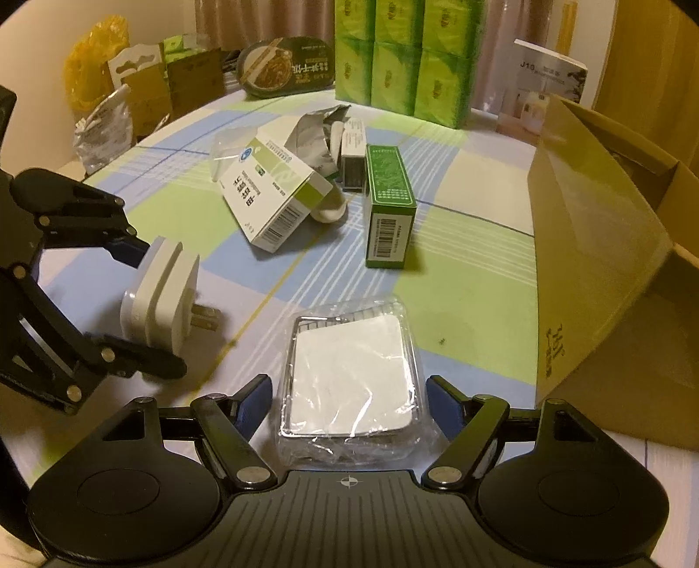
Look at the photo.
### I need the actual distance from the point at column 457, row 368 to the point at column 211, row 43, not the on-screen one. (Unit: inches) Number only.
82.5

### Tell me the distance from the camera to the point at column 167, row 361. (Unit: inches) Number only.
5.7

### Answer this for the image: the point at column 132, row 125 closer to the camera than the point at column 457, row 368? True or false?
false

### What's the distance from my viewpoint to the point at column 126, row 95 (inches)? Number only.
30.7

